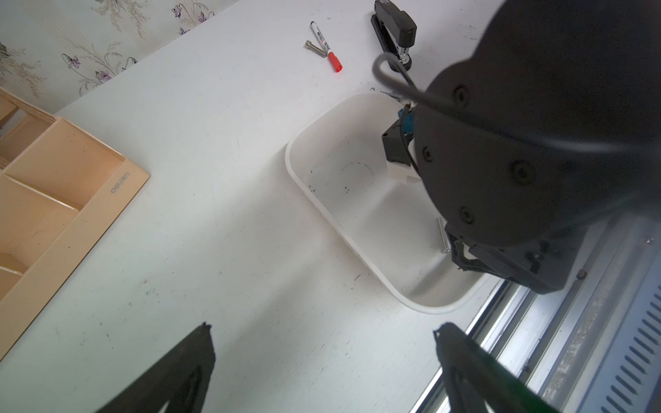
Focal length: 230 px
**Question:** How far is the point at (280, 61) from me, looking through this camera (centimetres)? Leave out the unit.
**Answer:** 43.4

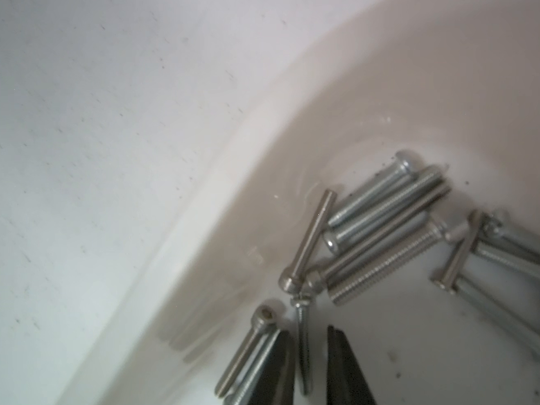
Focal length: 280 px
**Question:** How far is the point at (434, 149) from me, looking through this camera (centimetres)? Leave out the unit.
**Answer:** 8.7

